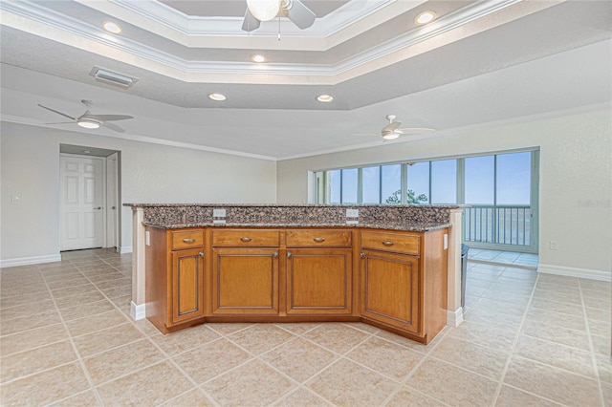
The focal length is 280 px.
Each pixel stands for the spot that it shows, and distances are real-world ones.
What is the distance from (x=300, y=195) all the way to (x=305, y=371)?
6587 mm

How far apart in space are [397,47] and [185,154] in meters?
5.82

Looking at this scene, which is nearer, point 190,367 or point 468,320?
point 190,367

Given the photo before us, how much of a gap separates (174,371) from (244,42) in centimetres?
251

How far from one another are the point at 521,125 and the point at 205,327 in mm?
5420

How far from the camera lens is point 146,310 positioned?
8.70 feet

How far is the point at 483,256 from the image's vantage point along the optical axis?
5.80 metres

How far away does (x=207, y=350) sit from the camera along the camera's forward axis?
208 cm

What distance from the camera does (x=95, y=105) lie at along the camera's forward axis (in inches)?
156

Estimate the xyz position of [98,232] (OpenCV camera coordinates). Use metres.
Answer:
(-4.63, 0.65, 6.32)

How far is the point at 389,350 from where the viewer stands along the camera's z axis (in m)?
2.08

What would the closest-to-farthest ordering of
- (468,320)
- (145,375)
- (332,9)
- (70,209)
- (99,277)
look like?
(145,375)
(332,9)
(468,320)
(99,277)
(70,209)

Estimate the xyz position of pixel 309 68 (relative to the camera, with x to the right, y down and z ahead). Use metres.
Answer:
(0.03, -1.30, 2.71)

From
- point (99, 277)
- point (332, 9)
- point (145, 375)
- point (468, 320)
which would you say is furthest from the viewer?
point (99, 277)

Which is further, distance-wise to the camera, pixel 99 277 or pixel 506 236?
pixel 506 236

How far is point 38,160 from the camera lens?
492 cm

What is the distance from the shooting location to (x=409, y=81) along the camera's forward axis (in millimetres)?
2719

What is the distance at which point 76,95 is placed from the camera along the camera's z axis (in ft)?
11.8

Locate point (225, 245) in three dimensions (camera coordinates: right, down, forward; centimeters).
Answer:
(-70, 36, 247)

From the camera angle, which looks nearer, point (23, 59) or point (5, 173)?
point (23, 59)

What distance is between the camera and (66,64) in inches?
94.2

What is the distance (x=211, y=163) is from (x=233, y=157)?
0.70m

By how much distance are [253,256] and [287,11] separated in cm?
183
